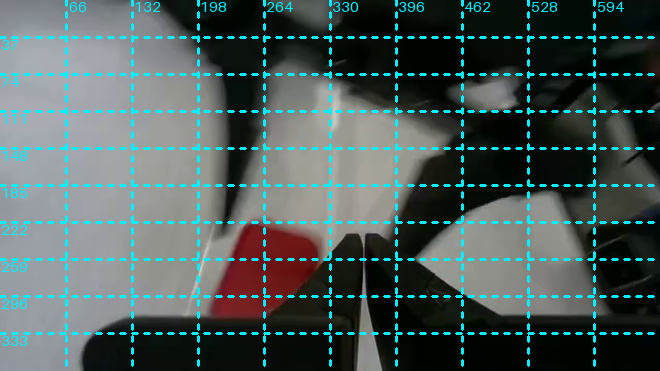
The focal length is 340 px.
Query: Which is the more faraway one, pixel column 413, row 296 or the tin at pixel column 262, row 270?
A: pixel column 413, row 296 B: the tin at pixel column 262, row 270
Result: B
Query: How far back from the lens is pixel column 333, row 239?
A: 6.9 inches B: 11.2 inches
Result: B
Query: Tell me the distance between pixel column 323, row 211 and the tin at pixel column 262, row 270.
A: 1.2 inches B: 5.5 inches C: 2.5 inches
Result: B
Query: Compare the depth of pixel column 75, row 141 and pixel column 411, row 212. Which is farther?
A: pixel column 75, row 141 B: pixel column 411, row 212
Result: A
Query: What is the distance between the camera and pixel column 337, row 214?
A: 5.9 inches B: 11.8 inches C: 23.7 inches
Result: B
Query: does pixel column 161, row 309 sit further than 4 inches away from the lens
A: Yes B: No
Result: A
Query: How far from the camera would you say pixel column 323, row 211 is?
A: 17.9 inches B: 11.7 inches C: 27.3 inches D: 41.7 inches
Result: B
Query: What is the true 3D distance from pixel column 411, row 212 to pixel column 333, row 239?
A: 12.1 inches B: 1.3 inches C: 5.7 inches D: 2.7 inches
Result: C
